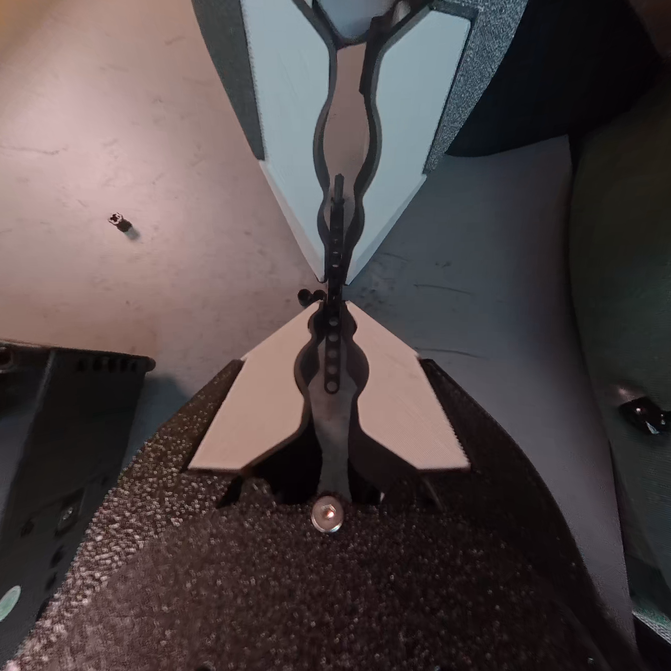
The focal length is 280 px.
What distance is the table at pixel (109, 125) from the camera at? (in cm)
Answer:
17.2 cm
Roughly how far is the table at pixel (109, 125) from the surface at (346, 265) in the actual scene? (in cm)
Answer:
17.4 cm
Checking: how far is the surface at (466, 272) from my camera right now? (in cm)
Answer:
16.8 cm
